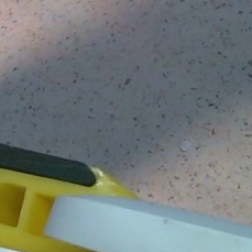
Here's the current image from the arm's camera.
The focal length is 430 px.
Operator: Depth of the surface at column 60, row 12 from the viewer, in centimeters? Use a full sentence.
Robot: The camera sees the surface at column 60, row 12 at a depth of 34.9 centimeters.
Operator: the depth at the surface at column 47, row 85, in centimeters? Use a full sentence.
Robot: The surface at column 47, row 85 has a depth from the camera of 33.2 centimeters.
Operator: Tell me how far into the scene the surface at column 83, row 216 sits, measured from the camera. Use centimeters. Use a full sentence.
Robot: From where the picture was taken, the surface at column 83, row 216 is about 7.1 centimeters away.
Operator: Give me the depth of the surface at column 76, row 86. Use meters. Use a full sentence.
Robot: The camera is separated from the surface at column 76, row 86 by 0.326 meters.
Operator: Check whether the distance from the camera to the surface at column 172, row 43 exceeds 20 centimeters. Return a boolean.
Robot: true
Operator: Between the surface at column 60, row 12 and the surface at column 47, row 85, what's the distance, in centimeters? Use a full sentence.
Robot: The surface at column 47, row 85 lies at a distance from the surface at column 60, row 12 of about 6.3 centimeters.
